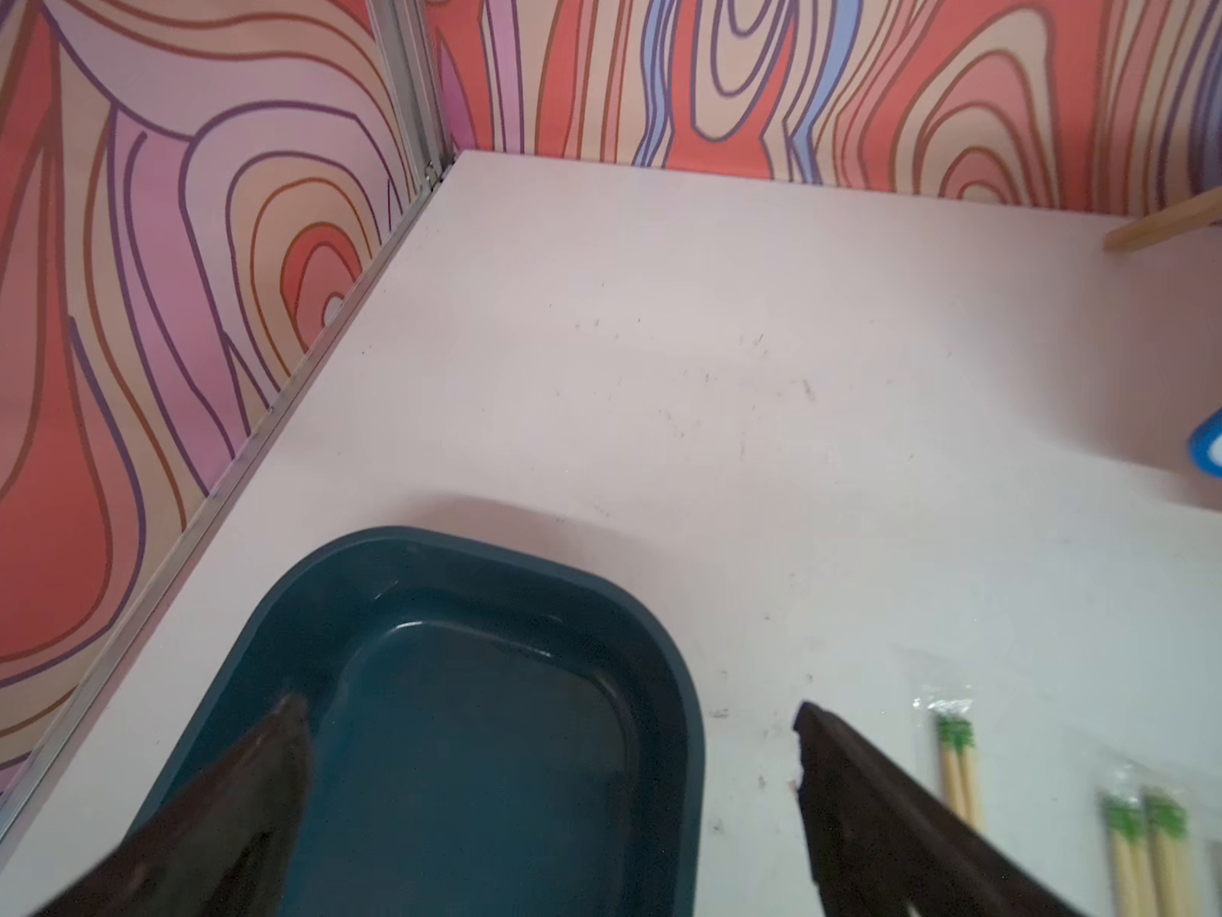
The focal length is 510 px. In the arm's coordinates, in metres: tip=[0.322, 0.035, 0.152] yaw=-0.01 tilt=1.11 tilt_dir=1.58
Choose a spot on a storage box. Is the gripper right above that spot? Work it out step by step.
Storage box: pixel (680, 682)
Where the gripper would land: (562, 804)
Error right in the image: about 0.041 m
Error up in the image: about 0.026 m
Image right, in the arm's axes = (cos(yaw), sin(yaw)) = (cos(-0.01), sin(-0.01)) = (1.000, -0.010)
Image up, in the arm's axes = (-sin(yaw), cos(yaw)) = (0.010, 1.000)
Move = error right * image right + error up * image up = 0.041 * (1.000, -0.010) + 0.026 * (0.010, 1.000) = (0.041, 0.026) m
Target = tip + move = (0.322, 0.035) + (0.041, 0.026) = (0.363, 0.061) m
Length of the move = sqrt(0.041^2 + 0.026^2) = 0.049 m
Lined up (within 0.02 m)? 0.049 >= 0.02, so no
